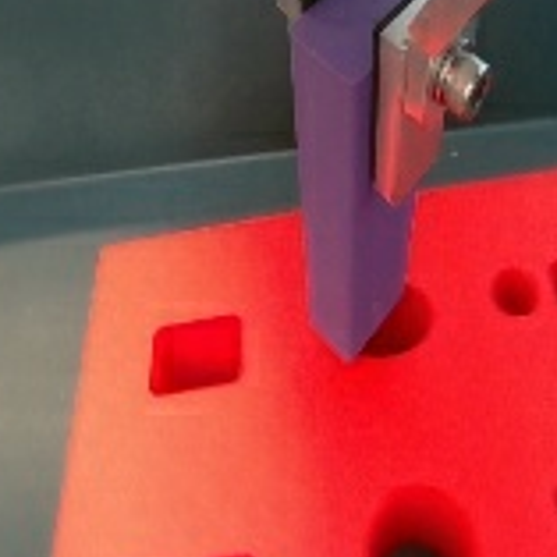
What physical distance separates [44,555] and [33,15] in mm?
205

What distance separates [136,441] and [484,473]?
12.4 centimetres

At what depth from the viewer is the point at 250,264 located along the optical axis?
0.786 ft

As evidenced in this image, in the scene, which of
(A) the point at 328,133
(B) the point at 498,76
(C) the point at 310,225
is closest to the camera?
(A) the point at 328,133

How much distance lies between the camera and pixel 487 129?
32.3 cm

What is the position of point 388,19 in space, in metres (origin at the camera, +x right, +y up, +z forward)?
(0.025, 0.045, 0.123)

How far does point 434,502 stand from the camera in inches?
7.46

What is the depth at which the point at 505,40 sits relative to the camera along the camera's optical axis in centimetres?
29.8

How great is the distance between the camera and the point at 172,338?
23.5cm

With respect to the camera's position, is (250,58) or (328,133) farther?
(250,58)

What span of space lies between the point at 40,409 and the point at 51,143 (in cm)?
12.5

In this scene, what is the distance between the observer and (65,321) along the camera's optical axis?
303 millimetres

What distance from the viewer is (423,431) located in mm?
194

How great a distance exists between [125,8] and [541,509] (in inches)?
10.53

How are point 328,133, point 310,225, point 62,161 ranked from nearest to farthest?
point 328,133 < point 310,225 < point 62,161

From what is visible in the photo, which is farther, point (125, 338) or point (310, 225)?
point (125, 338)

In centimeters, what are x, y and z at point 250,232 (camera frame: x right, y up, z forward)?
(-1.2, 1.6, 24.7)

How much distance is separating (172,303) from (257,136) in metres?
0.125

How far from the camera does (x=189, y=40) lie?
0.308 meters

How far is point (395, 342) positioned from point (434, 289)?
0.098 ft

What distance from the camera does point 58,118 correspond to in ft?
1.093

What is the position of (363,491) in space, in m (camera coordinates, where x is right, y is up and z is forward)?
(0.029, -0.054, 0.188)

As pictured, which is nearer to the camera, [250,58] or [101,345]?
[101,345]
